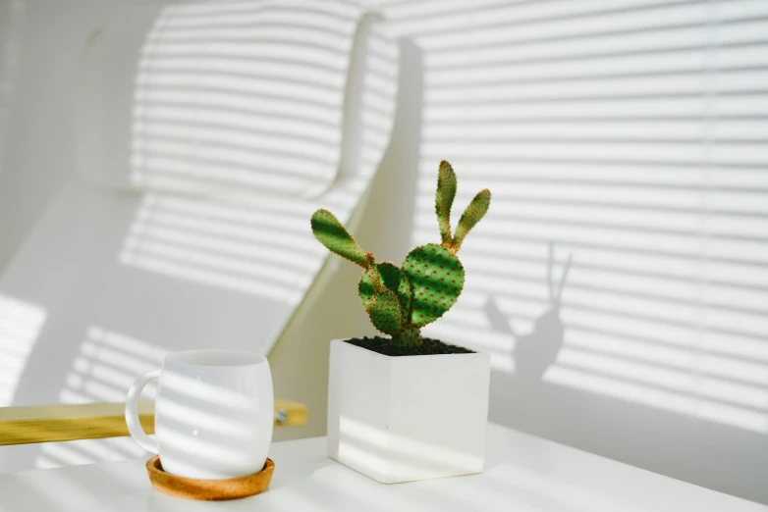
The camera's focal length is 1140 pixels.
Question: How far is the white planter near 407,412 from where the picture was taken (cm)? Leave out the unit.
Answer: 90.1

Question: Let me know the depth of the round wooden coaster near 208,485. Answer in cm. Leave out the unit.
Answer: 83.6

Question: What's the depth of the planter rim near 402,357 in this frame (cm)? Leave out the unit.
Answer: 89.6

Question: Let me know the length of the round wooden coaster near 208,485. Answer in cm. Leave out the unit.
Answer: 8.8

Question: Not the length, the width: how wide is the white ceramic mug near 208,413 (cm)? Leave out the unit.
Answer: 10.9

